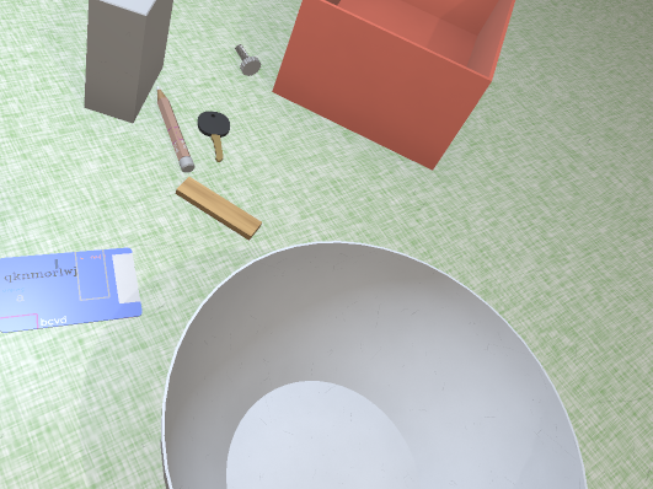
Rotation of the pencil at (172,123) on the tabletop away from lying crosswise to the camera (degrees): 66
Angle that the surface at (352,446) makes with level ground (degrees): 0
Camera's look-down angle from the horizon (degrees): 50
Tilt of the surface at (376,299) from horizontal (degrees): 66
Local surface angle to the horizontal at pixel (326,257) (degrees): 81
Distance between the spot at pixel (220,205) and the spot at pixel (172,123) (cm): 8.7
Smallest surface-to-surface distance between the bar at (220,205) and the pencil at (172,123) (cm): 0.8
